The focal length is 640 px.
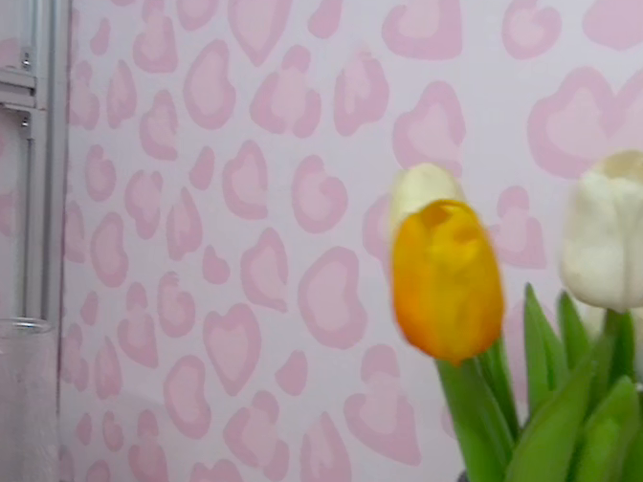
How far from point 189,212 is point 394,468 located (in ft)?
0.951

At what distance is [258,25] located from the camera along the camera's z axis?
55.1 cm

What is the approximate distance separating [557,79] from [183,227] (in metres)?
0.363

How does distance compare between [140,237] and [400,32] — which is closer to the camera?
[400,32]

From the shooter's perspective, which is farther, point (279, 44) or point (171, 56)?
point (171, 56)

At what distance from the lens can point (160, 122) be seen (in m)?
0.634

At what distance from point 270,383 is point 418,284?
1.239ft

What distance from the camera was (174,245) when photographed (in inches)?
24.38

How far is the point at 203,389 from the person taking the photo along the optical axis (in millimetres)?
591

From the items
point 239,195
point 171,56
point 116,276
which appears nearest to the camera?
point 239,195

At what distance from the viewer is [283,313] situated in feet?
1.725

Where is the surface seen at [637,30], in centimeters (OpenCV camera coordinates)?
(18.0, -11.1, 35.2)

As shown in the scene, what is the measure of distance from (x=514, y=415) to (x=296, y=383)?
0.300 meters

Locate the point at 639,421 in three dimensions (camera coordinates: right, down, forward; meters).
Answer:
(0.107, 0.057, 0.203)

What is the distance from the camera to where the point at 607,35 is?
363 millimetres

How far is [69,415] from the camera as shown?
2.435ft

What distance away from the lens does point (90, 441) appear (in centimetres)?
71.2

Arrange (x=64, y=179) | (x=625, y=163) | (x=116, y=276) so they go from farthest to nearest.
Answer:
1. (x=64, y=179)
2. (x=116, y=276)
3. (x=625, y=163)

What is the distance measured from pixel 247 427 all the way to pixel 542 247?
298 mm

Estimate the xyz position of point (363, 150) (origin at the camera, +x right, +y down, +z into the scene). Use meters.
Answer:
(0.033, -0.061, 0.478)

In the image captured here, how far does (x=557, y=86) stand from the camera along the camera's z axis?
38.1cm

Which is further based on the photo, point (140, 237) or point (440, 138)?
point (140, 237)

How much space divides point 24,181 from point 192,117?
0.243 m
